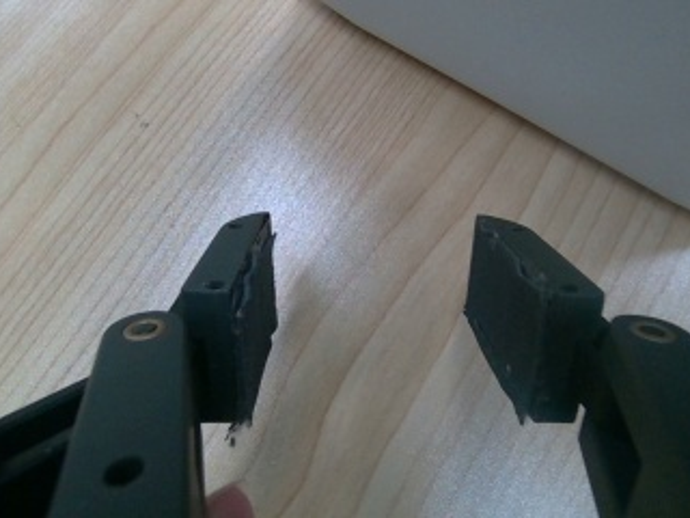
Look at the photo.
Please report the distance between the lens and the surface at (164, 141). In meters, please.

I'd say 0.142 m.

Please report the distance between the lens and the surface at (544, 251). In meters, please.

I'd say 0.088 m.

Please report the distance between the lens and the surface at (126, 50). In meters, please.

I'd say 0.148 m.

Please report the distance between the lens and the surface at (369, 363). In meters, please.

I'd say 0.130 m.

